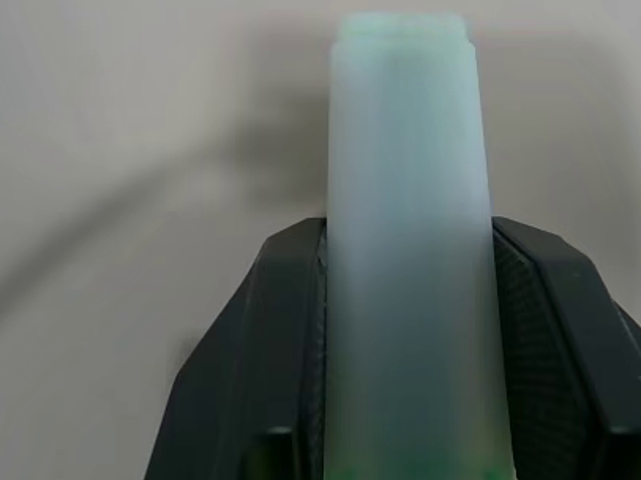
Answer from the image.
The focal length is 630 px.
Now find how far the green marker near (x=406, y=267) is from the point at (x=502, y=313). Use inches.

0.6 inches

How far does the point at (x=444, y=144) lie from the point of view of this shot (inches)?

3.6 inches

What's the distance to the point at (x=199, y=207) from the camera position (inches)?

4.3 inches

